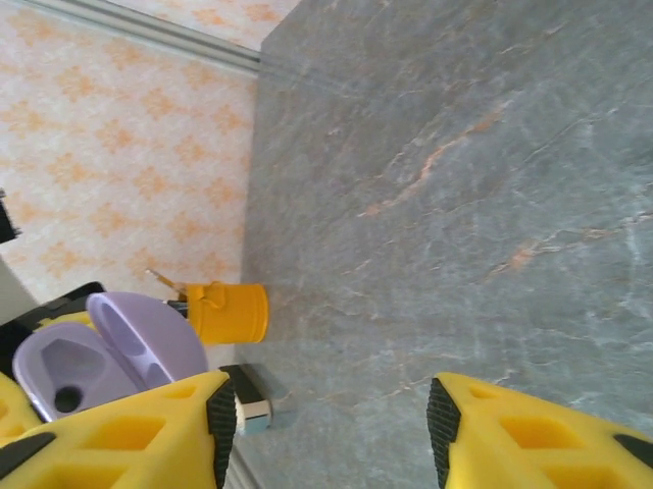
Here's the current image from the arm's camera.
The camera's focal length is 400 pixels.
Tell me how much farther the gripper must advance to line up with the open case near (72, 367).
0.7 inches.
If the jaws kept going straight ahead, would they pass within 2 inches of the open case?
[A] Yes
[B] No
[B]
